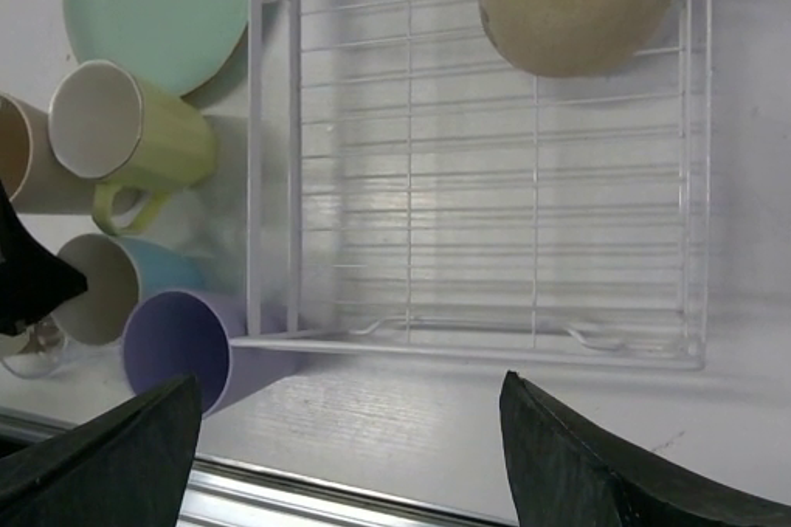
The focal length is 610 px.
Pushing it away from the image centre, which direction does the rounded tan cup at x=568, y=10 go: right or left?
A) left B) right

B

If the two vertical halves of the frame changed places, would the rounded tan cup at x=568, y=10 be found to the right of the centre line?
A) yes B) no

B

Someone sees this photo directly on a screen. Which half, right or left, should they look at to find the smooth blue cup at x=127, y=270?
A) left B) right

A

